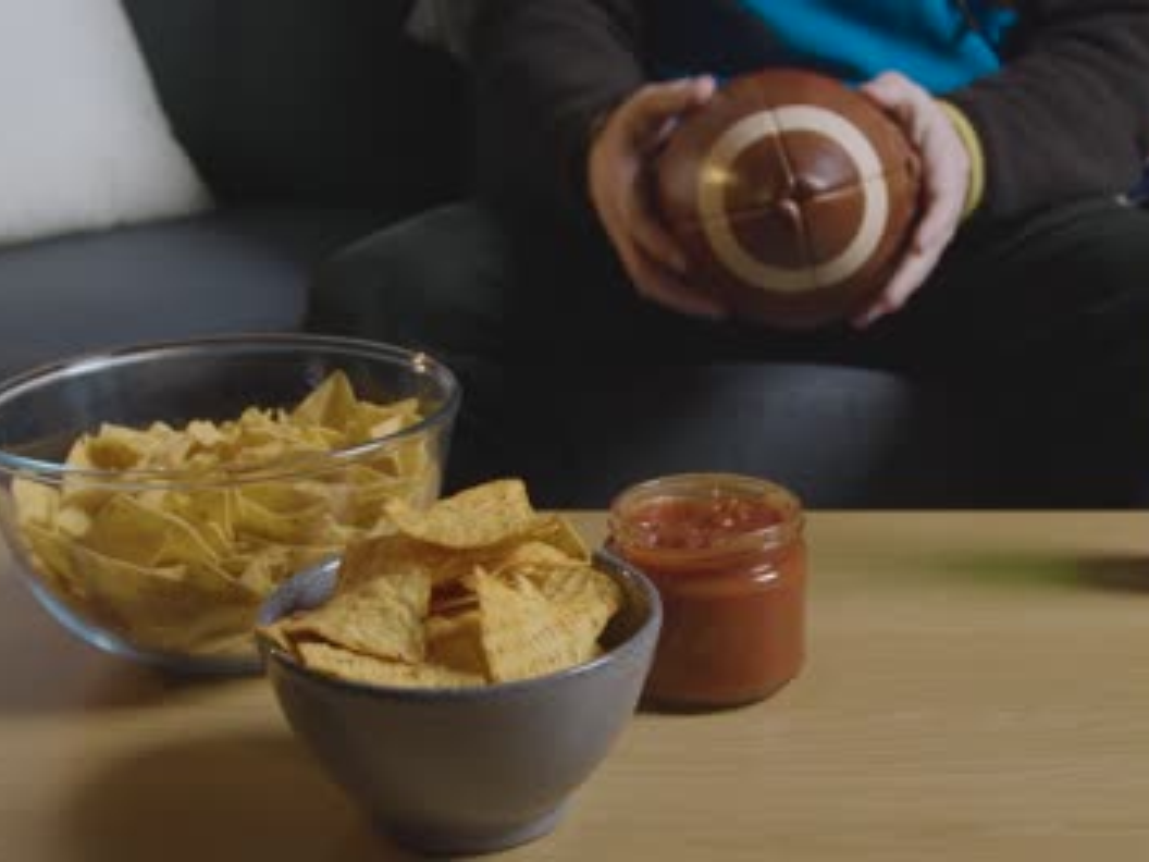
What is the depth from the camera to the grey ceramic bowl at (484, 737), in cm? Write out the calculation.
Edges: (257, 641), (658, 641)
Physical size across the line of sight: about 15.1 cm
Size in pixels = 658 - 257 = 401 px
Focal length: about 1630 px
Depth = focal length * physical size / size in pixels = 1630 * 15.1 / 401 = 61.4 cm
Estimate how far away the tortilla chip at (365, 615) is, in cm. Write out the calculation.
Edges: (282, 621), (424, 639)
Physical size across the line of sight: about 5.7 cm
Size in pixels = sqrt((424 - 282)^2 + (639 - 621)^2) = 143 px
Depth = focal length * physical size / size in pixels = 1630 * 5.7 / 143 = 65.0 cm
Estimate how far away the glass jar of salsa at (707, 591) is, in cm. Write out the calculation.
Edges: (706, 473), (706, 709)
Physical size across the line of sight: about 11.0 cm
Size in pixels = 709 - 473 = 236 px
Depth = focal length * physical size / size in pixels = 1630 * 11.0 / 236 = 76.0 cm
